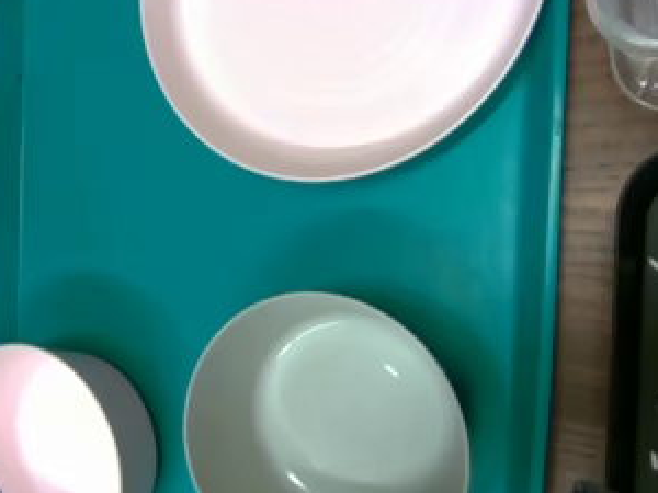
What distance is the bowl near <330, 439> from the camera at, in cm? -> approximately 32.0 cm
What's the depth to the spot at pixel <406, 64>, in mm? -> approximately 306 mm
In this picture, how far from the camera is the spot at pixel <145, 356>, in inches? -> approximately 14.4 in
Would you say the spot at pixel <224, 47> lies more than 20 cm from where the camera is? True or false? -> true
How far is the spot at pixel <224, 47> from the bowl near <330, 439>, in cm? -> approximately 18.9 cm
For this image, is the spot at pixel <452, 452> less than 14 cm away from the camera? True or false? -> false
